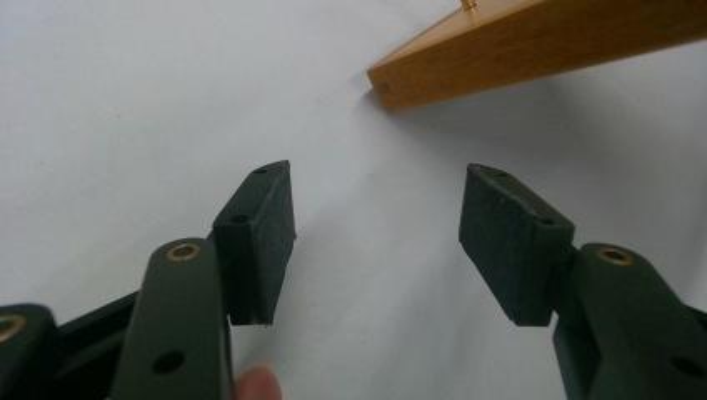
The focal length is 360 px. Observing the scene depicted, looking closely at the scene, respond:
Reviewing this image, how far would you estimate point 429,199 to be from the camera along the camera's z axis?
0.144 metres

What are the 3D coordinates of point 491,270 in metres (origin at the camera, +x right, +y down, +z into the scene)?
(0.032, 0.017, 0.084)

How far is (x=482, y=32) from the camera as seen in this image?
11.4 cm

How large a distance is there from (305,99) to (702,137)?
0.210 m

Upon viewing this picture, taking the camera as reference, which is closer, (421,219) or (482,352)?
(482,352)

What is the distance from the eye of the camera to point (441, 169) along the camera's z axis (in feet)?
0.501

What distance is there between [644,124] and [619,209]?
0.213 ft

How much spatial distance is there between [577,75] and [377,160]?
0.445 ft

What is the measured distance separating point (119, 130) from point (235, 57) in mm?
59

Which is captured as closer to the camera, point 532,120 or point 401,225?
point 401,225

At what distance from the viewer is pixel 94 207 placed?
4.65 inches

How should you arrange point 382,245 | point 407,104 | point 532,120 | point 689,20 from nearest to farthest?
point 689,20 < point 382,245 < point 407,104 < point 532,120

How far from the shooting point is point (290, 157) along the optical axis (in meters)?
0.142

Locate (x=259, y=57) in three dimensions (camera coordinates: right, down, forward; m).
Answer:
(-0.042, -0.065, 0.165)

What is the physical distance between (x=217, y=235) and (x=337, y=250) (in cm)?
5.7

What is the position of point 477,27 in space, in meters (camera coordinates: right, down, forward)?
(0.040, -0.055, 0.114)

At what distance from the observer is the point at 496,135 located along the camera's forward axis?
16.8 centimetres

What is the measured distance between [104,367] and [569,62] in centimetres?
13.2

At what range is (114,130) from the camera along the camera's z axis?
0.438 feet

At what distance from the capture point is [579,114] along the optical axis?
0.185 metres

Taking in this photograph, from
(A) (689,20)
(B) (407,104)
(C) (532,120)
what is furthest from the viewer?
(C) (532,120)

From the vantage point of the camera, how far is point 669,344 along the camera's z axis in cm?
4.7

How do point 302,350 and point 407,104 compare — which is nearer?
point 302,350
